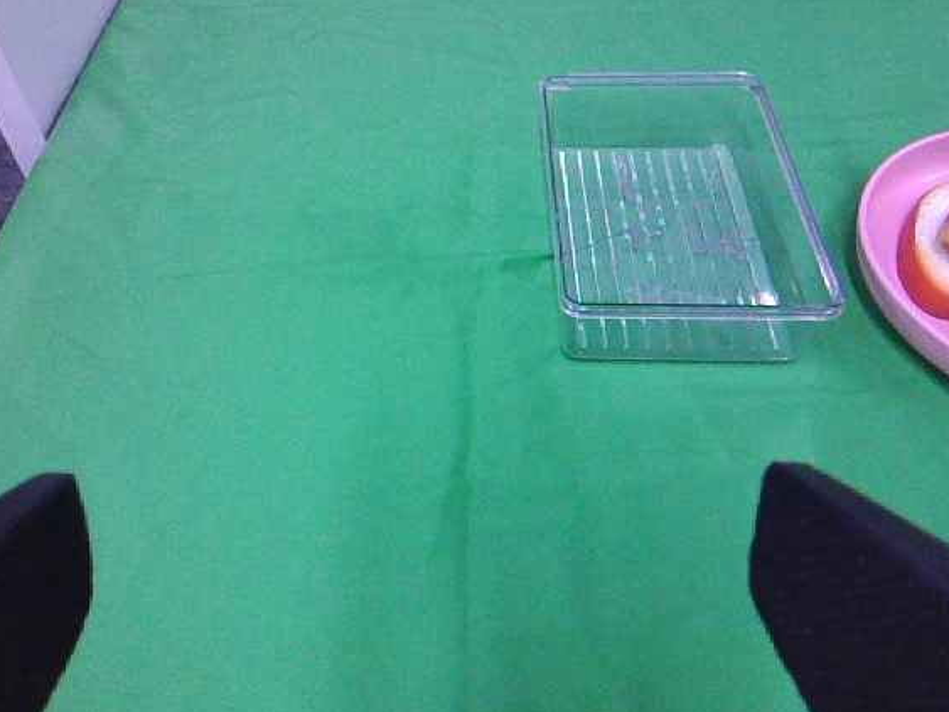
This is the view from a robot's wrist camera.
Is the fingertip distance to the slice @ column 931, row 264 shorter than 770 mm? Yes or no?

Yes.

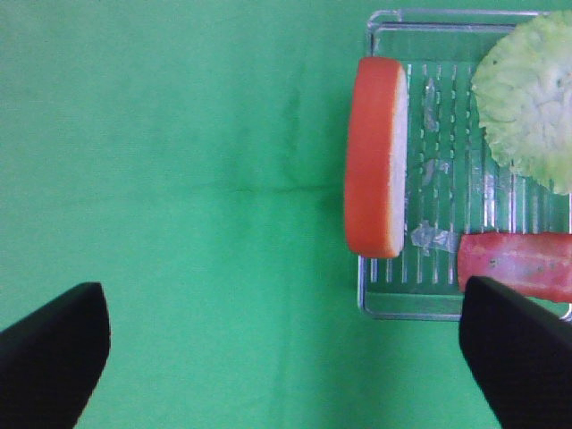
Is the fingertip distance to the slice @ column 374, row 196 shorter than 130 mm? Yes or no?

Yes.

